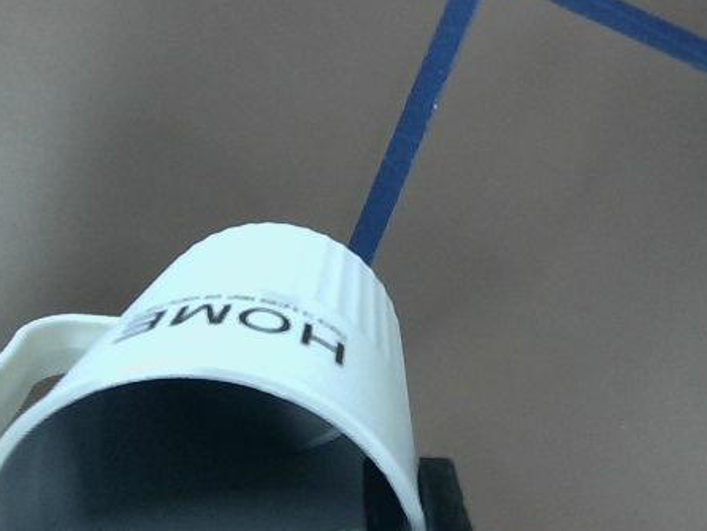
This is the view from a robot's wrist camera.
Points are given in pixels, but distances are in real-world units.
The estimated distance from pixel (279, 292) to pixel (265, 168) is 8.6 centimeters.
Pixel (687, 176) and pixel (346, 57) sit about 12.2 centimeters from each other.
The camera sees pixel (346, 57) at a depth of 22.9 centimeters.
When pixel (265, 168) and pixel (129, 519) are compared by distance to the camera, the closer is pixel (129, 519).
Of the two, pixel (687, 176) and pixel (279, 292), the one nearest the camera is pixel (279, 292).
